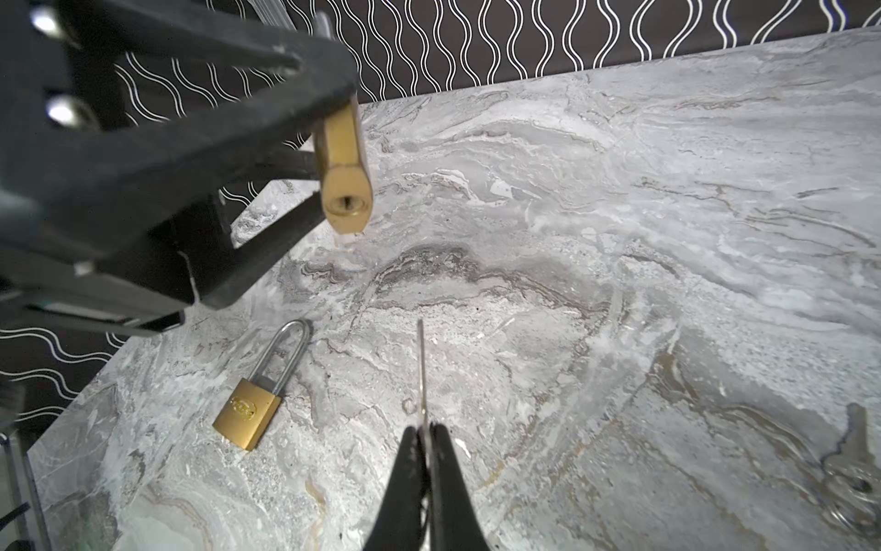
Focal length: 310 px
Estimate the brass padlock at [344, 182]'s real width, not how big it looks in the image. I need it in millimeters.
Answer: 15 mm
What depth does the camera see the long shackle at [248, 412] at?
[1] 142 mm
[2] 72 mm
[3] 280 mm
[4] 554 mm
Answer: 3
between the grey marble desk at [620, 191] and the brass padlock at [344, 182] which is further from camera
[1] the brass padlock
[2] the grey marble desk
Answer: 2
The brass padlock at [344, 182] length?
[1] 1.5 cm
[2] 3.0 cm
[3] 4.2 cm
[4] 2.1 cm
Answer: 3
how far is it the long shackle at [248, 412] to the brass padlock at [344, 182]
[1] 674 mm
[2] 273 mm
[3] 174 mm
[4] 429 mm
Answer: 2
